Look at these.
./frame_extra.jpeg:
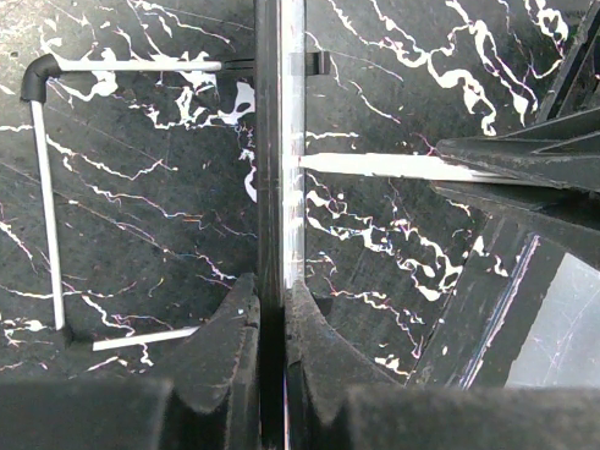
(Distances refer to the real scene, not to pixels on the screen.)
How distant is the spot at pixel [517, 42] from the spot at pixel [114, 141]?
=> 336 mm
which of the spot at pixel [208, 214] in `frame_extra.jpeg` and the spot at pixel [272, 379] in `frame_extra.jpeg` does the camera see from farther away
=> The spot at pixel [208, 214] in `frame_extra.jpeg`
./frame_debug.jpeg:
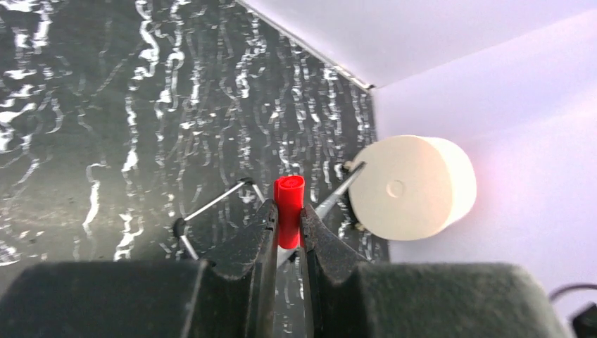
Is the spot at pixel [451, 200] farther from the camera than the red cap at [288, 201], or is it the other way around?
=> The spot at pixel [451, 200]
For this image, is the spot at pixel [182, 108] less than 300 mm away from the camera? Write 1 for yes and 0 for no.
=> 0
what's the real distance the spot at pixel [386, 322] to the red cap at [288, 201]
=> 104 mm
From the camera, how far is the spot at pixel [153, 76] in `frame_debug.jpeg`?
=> 422 mm
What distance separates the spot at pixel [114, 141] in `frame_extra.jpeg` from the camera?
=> 280 mm
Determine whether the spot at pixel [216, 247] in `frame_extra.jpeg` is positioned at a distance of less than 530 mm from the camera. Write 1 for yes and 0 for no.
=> 1
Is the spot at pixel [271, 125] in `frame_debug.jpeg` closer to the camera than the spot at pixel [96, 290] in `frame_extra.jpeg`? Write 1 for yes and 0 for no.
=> 0
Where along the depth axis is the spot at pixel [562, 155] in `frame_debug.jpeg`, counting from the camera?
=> 669 mm
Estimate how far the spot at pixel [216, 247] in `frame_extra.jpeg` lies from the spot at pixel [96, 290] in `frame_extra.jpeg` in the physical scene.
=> 74 mm
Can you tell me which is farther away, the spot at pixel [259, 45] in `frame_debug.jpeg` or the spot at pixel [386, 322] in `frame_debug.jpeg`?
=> The spot at pixel [259, 45] in `frame_debug.jpeg`
